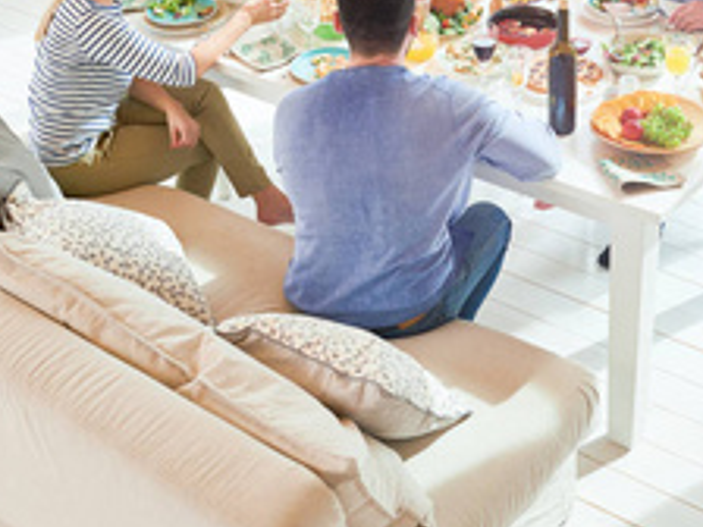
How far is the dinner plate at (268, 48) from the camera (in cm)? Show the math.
Edge pixels: (230, 52), (298, 52)
Physical size ~ 16.6 cm
Size in the image = 298 - 230 = 68 px
Focal length ~ 1290 px
Distance = focal length * physical size / size in the image = 1290 * 16.6 / 68 = 314.9 cm
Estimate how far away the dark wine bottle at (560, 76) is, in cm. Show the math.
Edge pixels: (562, 0), (562, 137)
Physical size ~ 29.9 cm
Size in the image = 137 - 0 = 137 px
Distance = focal length * physical size / size in the image = 1290 * 29.9 / 137 = 281.5 cm
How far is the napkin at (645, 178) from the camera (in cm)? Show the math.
Edge pixels: (599, 166), (682, 185)
Physical size ~ 17.6 cm
Size in the image = sqrt((682 - 599)**2 + (185 - 166)**2) = 85 px
Distance = focal length * physical size / size in the image = 1290 * 17.6 / 85 = 267.1 cm
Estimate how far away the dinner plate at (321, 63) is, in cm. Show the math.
Edge pixels: (290, 76), (346, 49)
Physical size ~ 15.0 cm
Size in the image = sqrt((346 - 290)**2 + (76 - 49)**2) = 62 px
Distance = focal length * physical size / size in the image = 1290 * 15.0 / 62 = 312.1 cm
